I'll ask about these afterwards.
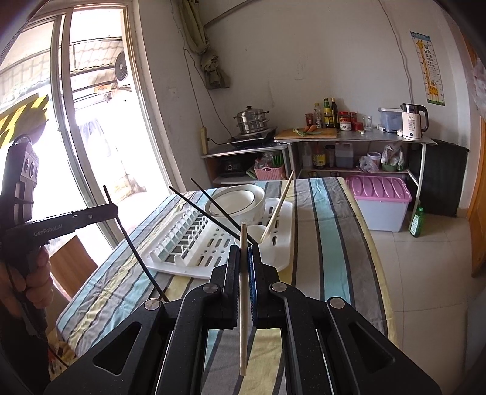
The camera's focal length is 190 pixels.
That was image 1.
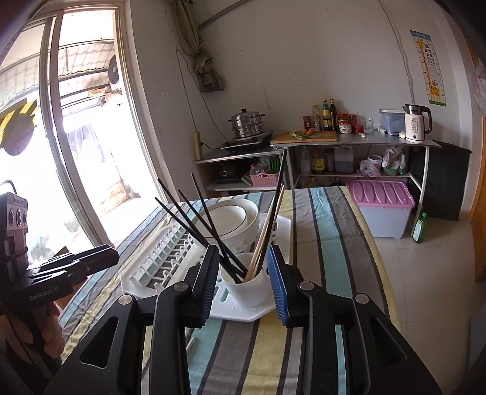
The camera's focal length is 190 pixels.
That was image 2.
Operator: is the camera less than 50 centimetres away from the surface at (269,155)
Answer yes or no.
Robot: no
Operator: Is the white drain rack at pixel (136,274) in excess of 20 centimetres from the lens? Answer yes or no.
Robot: yes
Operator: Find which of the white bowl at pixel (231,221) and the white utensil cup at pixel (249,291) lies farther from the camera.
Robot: the white bowl
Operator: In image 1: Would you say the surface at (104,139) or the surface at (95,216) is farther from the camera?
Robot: the surface at (104,139)
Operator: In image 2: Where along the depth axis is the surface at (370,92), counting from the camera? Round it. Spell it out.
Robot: one hundred centimetres
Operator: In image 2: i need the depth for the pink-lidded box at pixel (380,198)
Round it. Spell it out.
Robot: one hundred three centimetres
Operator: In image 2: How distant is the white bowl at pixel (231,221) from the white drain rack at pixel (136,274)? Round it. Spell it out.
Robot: twenty-six centimetres
